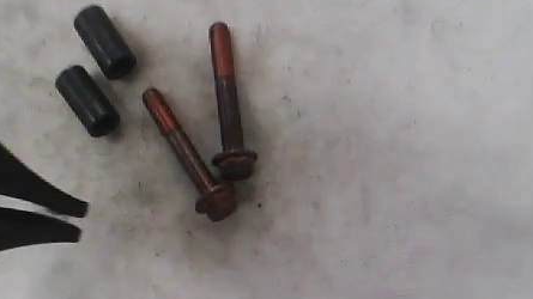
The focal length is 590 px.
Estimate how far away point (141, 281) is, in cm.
28.5
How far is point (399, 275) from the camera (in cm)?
24.2
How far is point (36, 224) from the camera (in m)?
0.233
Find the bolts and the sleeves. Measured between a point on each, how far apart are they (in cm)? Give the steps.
Bolts: pixel (186, 156), depth ≈ 27.3 cm
Sleeves: pixel (88, 99), depth ≈ 28.8 cm
Gap in the image plane ≈ 5.6 cm
Depth gap = 28.8 − 27.3 = 1.5 cm
Distance = √(gap in the image plane² + depth gap²) = √(5.6² + 1.5²) = 5.8 cm
